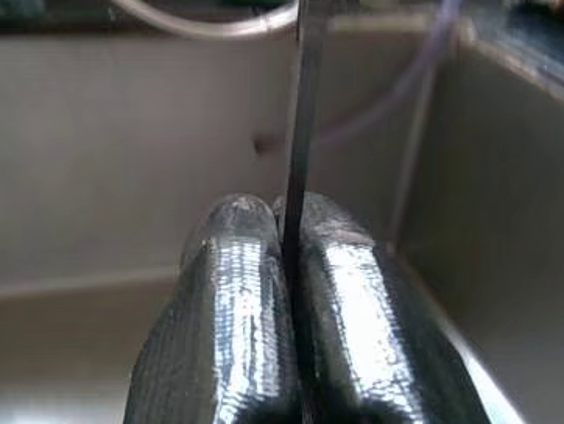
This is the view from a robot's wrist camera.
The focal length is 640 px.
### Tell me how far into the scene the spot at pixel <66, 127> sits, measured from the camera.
43.5cm

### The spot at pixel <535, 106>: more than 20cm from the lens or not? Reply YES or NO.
YES

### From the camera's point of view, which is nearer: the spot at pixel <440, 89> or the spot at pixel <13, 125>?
the spot at pixel <13, 125>

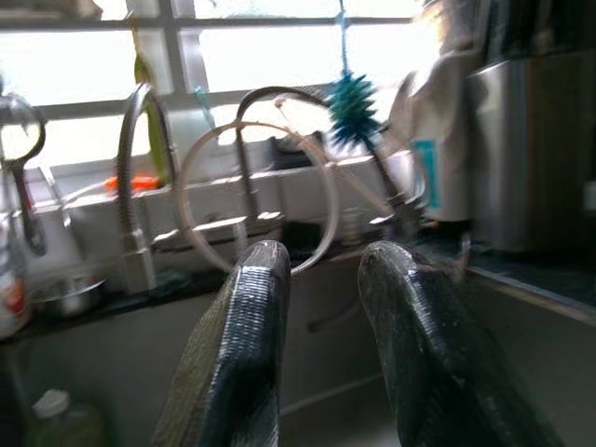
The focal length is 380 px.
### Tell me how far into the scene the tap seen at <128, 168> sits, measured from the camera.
31.9cm

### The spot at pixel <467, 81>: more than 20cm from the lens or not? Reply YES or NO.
YES

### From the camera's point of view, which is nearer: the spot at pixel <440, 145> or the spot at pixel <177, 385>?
the spot at pixel <177, 385>

